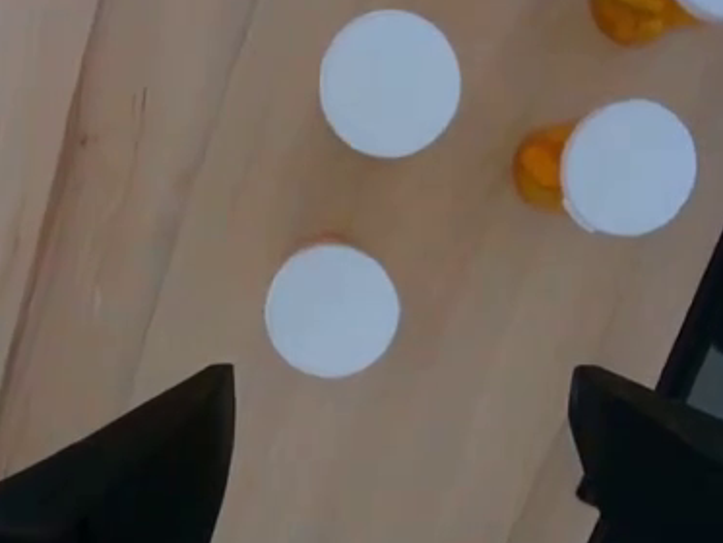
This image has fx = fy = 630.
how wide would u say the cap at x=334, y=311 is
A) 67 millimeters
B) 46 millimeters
B
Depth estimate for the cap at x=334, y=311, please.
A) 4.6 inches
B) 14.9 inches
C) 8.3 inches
C
